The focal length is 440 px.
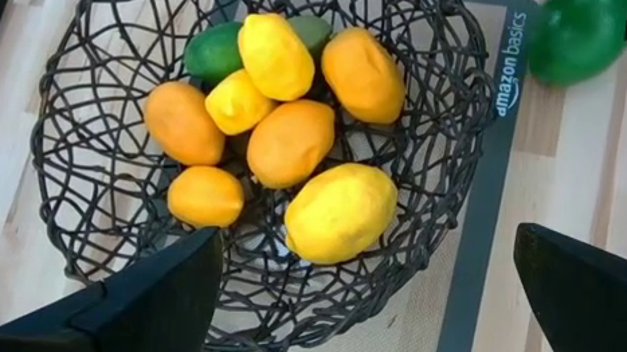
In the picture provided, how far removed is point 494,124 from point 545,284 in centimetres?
28.2

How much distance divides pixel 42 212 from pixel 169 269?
0.27m

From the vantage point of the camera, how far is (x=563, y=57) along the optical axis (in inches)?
12.01

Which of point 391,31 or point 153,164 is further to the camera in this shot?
point 153,164

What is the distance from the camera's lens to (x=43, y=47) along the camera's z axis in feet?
1.54

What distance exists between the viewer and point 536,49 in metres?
0.32

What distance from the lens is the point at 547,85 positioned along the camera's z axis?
345mm

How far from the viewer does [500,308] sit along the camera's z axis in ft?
1.06

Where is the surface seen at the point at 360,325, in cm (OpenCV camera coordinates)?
(3.8, 11.9, 34.5)

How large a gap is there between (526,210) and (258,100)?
0.734ft

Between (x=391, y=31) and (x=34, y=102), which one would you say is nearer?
(x=391, y=31)

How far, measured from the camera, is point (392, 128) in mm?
362

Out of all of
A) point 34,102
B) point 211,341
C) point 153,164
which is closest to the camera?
point 211,341

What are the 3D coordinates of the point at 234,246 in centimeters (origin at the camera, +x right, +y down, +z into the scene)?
(-6.7, 6.0, 37.5)

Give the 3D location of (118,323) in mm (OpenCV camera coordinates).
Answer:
(-29, 22, 65)

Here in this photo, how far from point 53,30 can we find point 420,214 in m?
0.43

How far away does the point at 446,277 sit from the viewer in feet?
1.10

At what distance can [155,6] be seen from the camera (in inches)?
17.29

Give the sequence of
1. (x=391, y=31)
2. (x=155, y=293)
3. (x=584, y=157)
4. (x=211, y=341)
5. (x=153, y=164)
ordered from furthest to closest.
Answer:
(x=153, y=164) > (x=391, y=31) > (x=584, y=157) > (x=211, y=341) > (x=155, y=293)

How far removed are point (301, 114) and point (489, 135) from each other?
155 mm

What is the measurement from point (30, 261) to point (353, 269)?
1.029 ft

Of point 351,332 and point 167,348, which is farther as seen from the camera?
point 351,332

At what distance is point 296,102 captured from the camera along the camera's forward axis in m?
0.33
